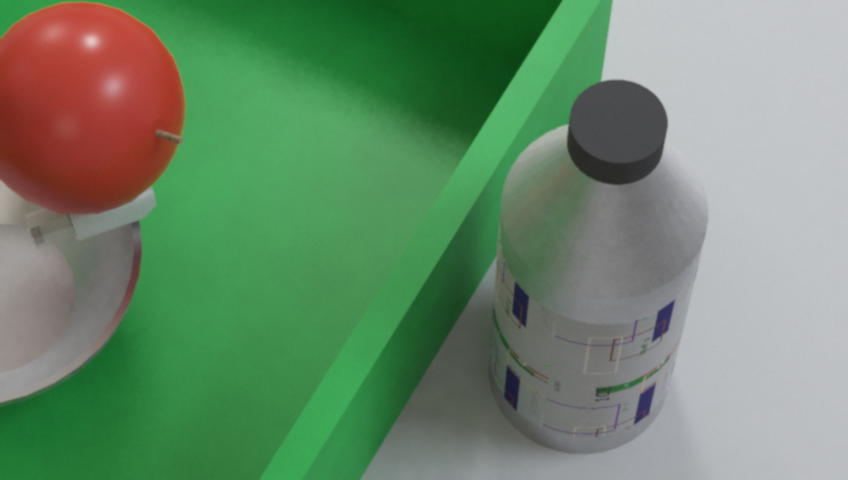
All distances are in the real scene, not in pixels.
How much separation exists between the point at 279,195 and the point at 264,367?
2.89 inches

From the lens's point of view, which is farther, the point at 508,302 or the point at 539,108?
the point at 539,108

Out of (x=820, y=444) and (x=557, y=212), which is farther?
(x=820, y=444)

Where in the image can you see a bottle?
(594, 273)

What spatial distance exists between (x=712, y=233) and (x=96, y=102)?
0.251 meters

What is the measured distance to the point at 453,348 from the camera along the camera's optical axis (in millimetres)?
857

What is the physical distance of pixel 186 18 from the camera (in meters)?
0.924

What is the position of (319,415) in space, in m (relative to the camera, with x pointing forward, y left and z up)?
(0.761, 0.035, -0.058)

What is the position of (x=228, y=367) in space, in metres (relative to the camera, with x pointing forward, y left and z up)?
(0.849, 0.072, -0.047)

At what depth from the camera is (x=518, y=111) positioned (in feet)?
2.689

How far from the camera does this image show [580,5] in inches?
33.15

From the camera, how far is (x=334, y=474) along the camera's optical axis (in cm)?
79.0

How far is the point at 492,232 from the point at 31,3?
0.219 meters

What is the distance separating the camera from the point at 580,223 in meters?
0.719

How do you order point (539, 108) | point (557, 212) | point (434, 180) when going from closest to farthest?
point (557, 212), point (539, 108), point (434, 180)

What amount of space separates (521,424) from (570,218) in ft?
0.448

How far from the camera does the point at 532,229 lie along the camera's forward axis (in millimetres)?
732

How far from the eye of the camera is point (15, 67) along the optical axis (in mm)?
773
